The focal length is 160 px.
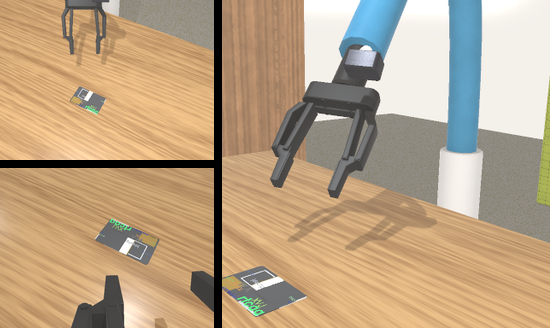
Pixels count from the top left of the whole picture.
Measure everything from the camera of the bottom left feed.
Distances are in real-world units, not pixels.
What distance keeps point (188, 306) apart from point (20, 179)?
1.195ft

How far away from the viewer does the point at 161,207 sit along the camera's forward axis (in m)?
0.30

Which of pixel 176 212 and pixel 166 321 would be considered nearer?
pixel 166 321

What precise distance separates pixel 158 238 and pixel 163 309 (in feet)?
0.35

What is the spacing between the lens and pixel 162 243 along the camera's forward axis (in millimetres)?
252

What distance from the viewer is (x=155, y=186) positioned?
0.34 meters

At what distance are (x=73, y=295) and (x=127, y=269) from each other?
7.8cm

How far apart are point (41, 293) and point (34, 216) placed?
134 mm

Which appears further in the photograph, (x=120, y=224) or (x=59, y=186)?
(x=59, y=186)

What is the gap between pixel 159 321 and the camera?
0.19 meters

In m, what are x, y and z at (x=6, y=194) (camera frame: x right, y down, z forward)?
(-0.183, -0.097, 0.299)

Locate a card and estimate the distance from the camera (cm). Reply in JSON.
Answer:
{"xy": [128, 240], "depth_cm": 25.0}

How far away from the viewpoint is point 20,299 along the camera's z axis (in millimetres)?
192

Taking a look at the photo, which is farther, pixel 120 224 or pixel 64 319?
pixel 120 224

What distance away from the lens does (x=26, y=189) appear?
0.31 metres

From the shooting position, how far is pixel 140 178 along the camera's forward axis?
351mm

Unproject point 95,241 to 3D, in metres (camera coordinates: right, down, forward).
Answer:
(-0.017, -0.010, 0.247)

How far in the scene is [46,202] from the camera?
292 mm
